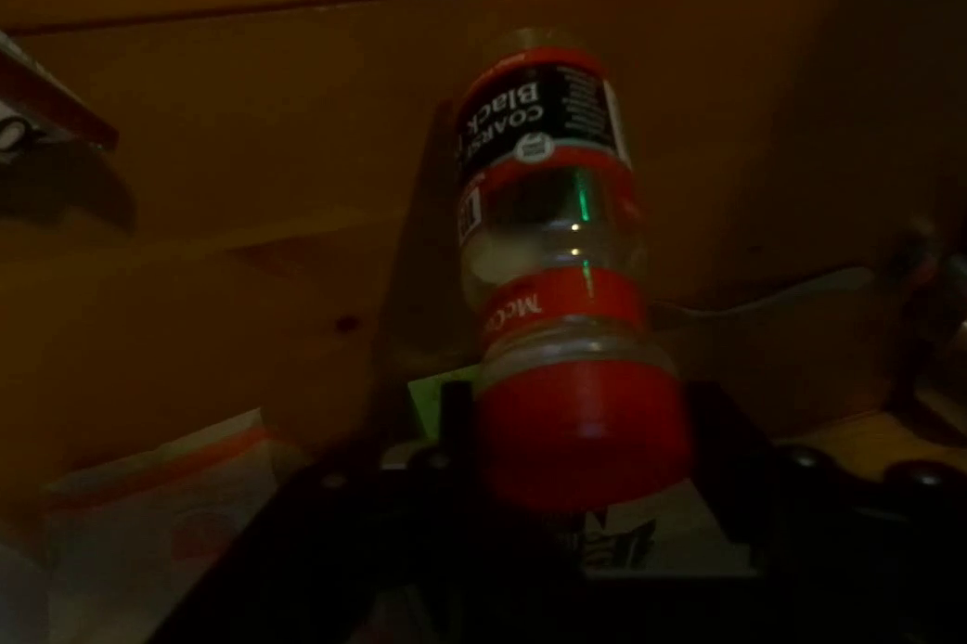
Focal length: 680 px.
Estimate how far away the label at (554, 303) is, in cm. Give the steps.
Physical size ≈ 3.9 cm
Opposite edges: (483, 311), (638, 294)
Apparent size = sqrt((638 - 483)^2 + (311 - 294)^2) = 156 px
Distance from the camera = focal length * physical size / apparent size = 680 * 3.9 / 156 = 17.0 cm
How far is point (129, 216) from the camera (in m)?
0.238
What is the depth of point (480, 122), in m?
0.198
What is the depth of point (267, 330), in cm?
28.8
